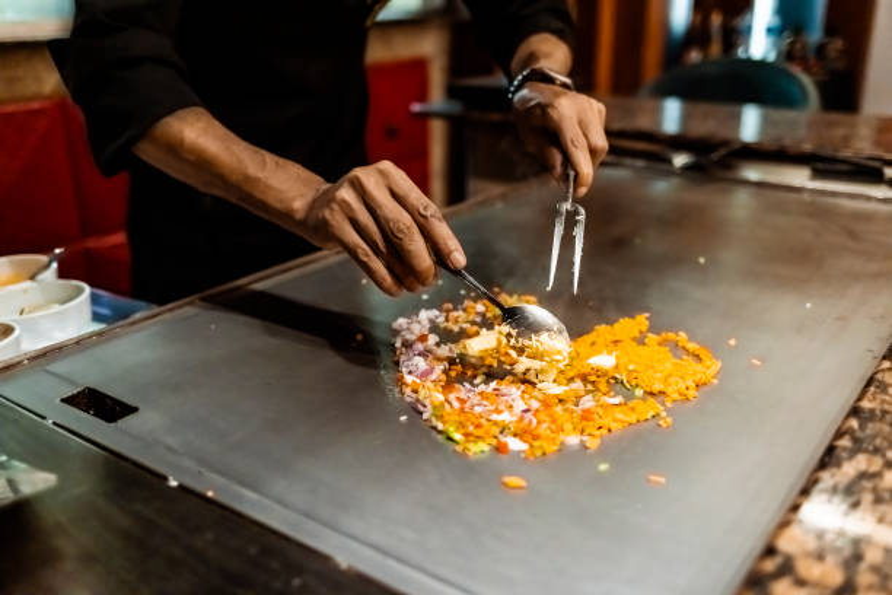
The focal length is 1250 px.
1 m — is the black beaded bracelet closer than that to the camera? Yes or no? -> no
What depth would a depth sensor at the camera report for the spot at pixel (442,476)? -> 1.0 m
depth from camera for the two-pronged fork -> 1.3 m
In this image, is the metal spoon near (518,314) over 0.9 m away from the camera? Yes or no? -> yes
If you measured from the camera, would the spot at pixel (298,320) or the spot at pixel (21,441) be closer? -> the spot at pixel (21,441)
